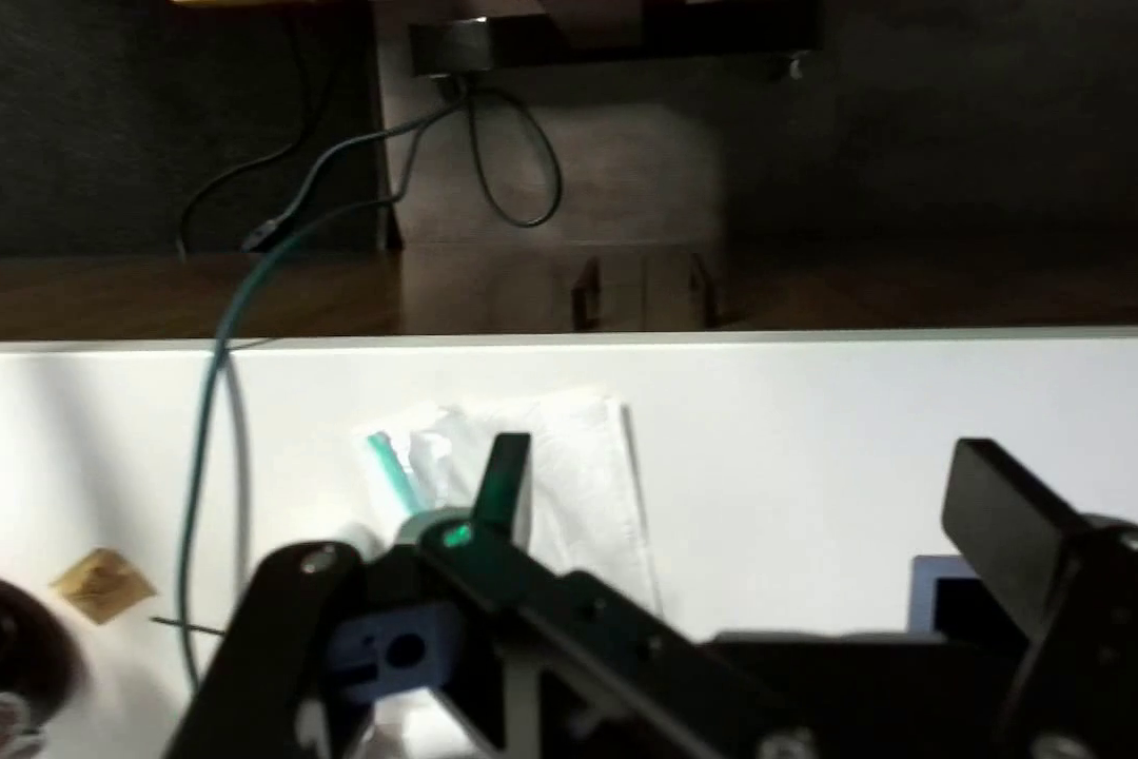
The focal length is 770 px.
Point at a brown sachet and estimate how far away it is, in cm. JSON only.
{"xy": [95, 587], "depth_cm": 59.6}
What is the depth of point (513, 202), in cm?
136.3
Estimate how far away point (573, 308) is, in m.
0.621
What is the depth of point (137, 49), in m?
1.284
